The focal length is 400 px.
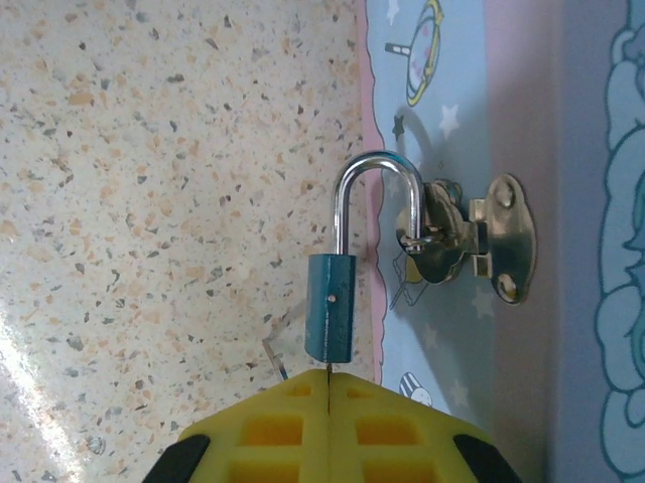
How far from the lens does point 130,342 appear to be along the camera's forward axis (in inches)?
4.34

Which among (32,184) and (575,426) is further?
(32,184)

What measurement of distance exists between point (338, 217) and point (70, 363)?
0.08m

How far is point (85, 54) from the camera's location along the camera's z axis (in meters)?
0.10

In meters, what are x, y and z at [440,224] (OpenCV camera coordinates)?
(0.024, -0.004, 0.081)

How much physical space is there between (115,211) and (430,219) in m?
0.08

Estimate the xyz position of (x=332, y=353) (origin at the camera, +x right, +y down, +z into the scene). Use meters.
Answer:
(0.002, 0.024, 0.088)

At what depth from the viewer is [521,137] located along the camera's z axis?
0.06 metres

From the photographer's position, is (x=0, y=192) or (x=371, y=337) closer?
(x=0, y=192)

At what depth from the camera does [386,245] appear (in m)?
0.11

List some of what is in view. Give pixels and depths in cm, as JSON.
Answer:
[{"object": "tiny padlock", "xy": [329, 320], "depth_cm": 8.7}, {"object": "slim grey metal key", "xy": [329, 376], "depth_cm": 8.6}]

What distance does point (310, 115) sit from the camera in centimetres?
12.0

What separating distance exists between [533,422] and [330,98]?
0.327ft

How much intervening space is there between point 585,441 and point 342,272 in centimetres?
5.1

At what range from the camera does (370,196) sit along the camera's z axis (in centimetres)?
12.4

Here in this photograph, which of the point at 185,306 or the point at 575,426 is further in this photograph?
the point at 185,306

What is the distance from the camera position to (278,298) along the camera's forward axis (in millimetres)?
122

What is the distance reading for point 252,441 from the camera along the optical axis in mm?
71
